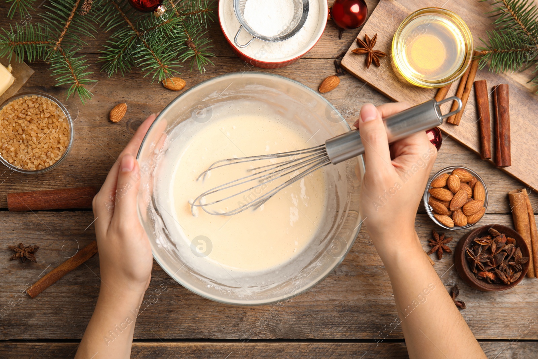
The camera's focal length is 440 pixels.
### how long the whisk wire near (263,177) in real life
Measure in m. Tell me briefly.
About 0.130 meters.

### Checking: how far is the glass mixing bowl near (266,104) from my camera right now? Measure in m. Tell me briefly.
About 0.410 meters.

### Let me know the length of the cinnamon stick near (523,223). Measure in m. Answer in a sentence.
I make the cinnamon stick near (523,223) about 0.085 meters.

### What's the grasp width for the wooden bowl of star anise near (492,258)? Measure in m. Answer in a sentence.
I'd put it at 0.070 meters.

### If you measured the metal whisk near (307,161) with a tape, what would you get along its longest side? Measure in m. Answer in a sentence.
It comes to about 0.259 meters.

